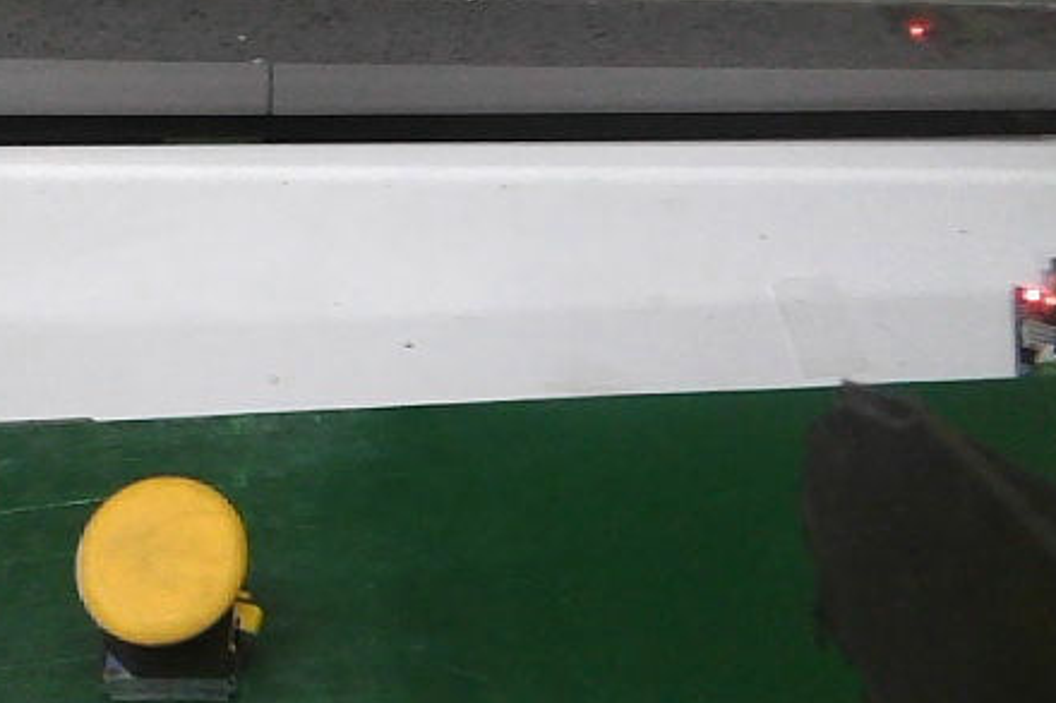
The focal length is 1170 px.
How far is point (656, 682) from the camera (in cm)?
32.9
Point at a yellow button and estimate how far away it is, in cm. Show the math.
Location: (164, 548)
Edges: (78, 561), (246, 561)
Span in pixels = 246 - 78 = 168 px
Actual span ≈ 3.6 cm
Depth = focal length * actual span / span in pixels = 1170 * 3.6 / 168 = 25.1 cm
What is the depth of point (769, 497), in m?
0.36
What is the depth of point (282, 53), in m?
0.47
